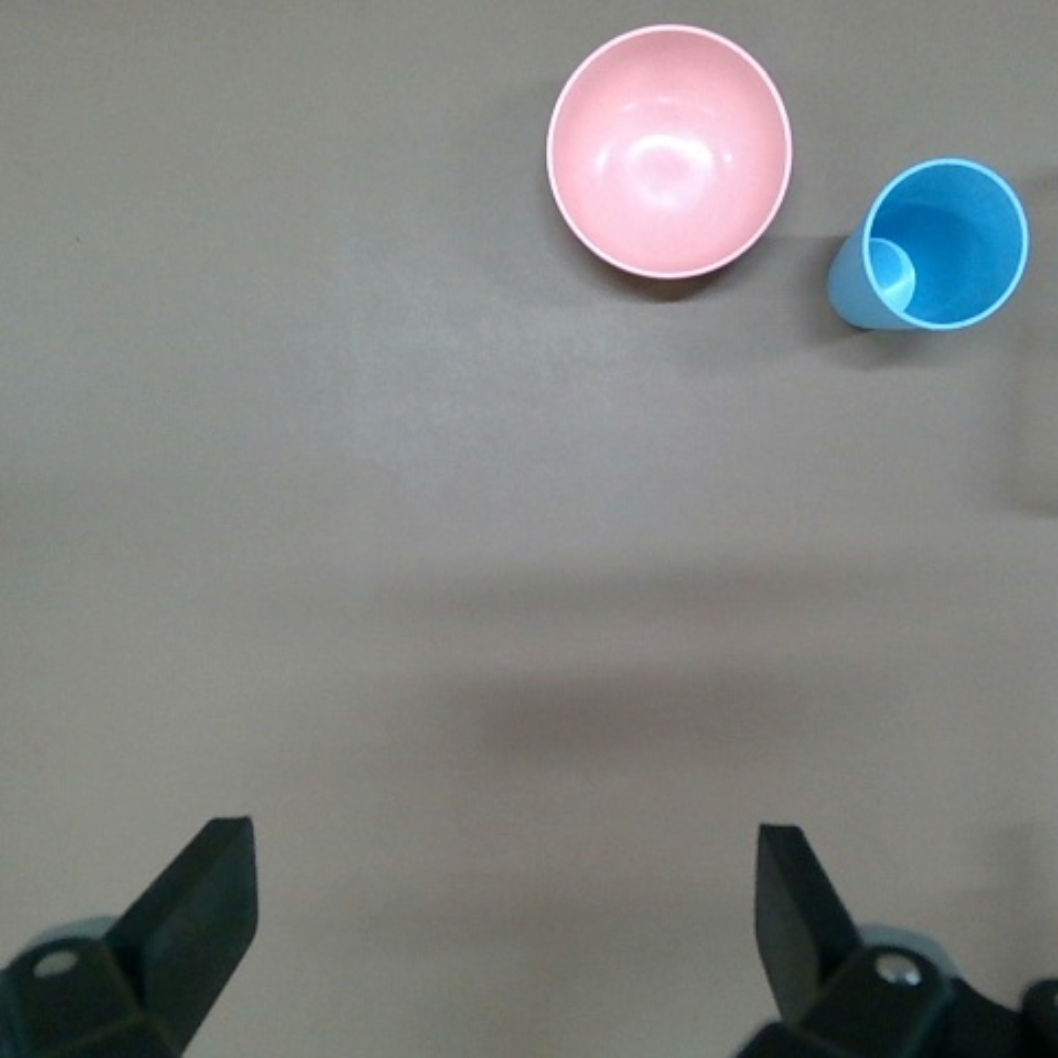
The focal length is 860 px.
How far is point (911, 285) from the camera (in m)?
0.52
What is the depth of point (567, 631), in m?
0.55
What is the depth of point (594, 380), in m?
0.53
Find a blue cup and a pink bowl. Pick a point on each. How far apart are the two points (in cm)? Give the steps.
Blue cup: pixel (940, 252), depth ≈ 48.6 cm
Pink bowl: pixel (668, 153), depth ≈ 50.5 cm
Difference across the image ≈ 16.7 cm
Depth difference = 50.5 - 48.6 = 1.9 cm
Total distance = sqrt(difference across the image^2 + depth difference^2) = sqrt(16.7^2 + 1.9^2) = 16.8 cm
